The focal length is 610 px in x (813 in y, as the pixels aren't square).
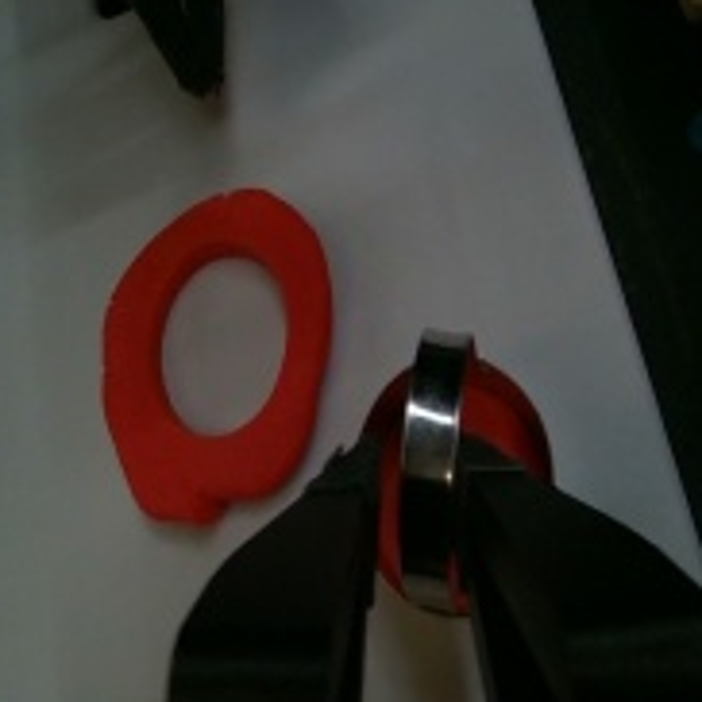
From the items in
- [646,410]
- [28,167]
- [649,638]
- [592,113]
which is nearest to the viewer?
[649,638]

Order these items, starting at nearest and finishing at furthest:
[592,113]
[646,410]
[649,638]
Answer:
[649,638], [646,410], [592,113]

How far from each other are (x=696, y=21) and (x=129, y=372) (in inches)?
8.70

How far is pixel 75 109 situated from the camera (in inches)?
10.52

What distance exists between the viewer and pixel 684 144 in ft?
0.655

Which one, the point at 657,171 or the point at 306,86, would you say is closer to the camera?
the point at 657,171

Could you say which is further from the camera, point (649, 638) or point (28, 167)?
point (28, 167)

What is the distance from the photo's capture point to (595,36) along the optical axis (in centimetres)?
21.9

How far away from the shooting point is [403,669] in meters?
0.177

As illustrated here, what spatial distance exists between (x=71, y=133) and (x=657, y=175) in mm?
232

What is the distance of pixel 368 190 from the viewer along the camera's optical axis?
223mm

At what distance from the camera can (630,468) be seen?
0.177 metres

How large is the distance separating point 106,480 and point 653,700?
7.58 inches

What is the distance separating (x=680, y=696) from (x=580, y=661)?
0.48 inches

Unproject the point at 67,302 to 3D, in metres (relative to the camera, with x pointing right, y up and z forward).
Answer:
(-0.110, 0.014, 0.241)

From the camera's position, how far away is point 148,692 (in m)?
0.193

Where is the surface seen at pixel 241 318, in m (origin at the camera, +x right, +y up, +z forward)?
(-0.039, 0.009, 0.220)

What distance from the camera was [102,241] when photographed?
24.5 cm

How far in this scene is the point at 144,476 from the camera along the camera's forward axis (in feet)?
0.672

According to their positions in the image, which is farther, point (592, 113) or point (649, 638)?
point (592, 113)

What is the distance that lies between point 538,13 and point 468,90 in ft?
0.115

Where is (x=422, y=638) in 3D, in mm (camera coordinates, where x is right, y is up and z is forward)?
(21, -64, 178)

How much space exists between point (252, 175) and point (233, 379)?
0.062 meters
